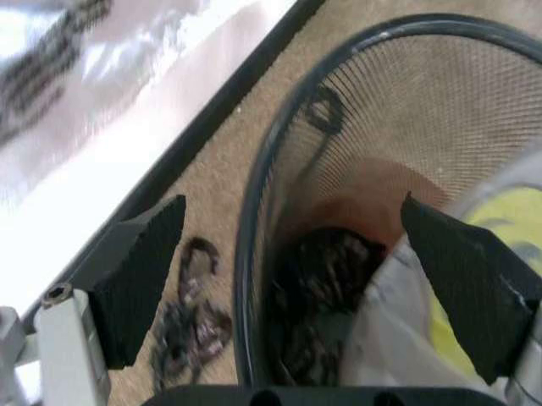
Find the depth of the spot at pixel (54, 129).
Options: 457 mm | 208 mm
208 mm
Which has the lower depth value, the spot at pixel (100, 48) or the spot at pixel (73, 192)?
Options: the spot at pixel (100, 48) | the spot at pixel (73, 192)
the spot at pixel (100, 48)
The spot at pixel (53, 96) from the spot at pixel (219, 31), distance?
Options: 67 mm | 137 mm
137 mm
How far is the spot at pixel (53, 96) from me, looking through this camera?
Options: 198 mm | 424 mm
198 mm
